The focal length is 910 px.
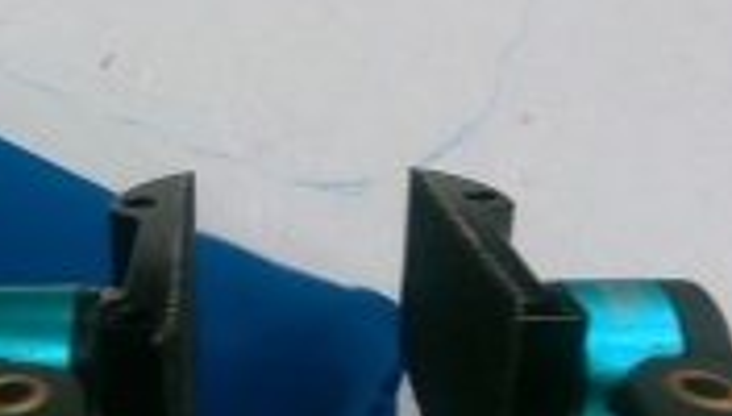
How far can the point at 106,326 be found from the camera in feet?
0.246

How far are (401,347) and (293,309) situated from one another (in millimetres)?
27

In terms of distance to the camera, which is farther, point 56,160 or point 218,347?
point 56,160

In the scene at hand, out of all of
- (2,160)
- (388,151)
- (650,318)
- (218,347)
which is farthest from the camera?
(388,151)

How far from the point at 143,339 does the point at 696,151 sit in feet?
0.461

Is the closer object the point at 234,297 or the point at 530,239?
the point at 234,297

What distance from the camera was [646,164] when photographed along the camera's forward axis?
7.25 inches

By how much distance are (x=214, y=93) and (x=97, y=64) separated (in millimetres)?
26

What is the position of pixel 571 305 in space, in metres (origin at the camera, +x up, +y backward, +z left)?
(-0.009, -0.083, -0.017)

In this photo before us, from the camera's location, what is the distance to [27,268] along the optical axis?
0.140 meters

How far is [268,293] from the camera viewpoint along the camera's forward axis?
0.469 ft

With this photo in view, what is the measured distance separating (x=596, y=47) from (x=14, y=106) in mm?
122

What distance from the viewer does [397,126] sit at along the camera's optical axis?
0.184 meters

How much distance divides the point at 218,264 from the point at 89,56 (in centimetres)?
6.6

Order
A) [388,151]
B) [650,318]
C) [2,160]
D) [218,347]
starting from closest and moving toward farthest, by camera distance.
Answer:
[650,318]
[218,347]
[2,160]
[388,151]

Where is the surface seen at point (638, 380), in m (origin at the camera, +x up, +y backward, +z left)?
(-0.014, -0.077, -0.022)

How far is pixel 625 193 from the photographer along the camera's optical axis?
0.179 m

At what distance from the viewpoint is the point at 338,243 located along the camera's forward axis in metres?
0.165

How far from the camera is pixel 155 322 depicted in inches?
3.01

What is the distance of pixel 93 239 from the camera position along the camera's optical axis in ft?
0.477

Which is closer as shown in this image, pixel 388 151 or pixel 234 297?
pixel 234 297

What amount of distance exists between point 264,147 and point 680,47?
9.2cm

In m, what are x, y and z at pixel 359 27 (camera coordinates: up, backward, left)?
(0.039, -0.201, 0.002)
